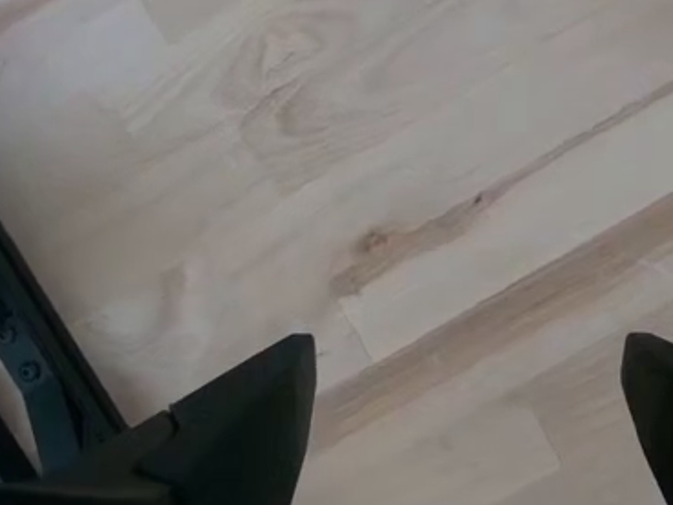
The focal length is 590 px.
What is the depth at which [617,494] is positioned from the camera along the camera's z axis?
11.26 inches

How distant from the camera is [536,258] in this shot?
28.5 centimetres

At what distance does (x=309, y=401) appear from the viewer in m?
0.10

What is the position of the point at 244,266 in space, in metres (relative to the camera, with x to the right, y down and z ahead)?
(-0.045, 0.007, 0.308)

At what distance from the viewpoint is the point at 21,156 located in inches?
12.68

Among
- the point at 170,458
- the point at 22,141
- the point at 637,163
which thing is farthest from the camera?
the point at 22,141

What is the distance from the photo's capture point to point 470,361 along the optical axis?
0.962 feet

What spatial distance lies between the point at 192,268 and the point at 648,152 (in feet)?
0.77

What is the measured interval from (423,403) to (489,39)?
18.4cm

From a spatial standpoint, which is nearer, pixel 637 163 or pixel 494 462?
pixel 637 163

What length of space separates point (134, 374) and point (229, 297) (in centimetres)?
6.4

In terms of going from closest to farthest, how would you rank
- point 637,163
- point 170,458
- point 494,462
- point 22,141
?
point 170,458 → point 637,163 → point 494,462 → point 22,141

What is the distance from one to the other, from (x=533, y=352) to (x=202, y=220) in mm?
179

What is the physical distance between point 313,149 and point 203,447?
0.24m

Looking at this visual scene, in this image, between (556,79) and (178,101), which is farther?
(178,101)

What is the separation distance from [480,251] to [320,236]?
0.08 m

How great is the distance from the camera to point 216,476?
2.71 inches

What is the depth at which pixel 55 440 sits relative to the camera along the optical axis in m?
0.29

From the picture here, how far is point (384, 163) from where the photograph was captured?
29.3cm

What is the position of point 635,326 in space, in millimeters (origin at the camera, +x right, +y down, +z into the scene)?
(150, 37, 279)

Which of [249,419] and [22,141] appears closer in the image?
[249,419]

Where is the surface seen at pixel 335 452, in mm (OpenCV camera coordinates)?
(0, 104, 308)

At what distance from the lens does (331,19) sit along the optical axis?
0.961ft
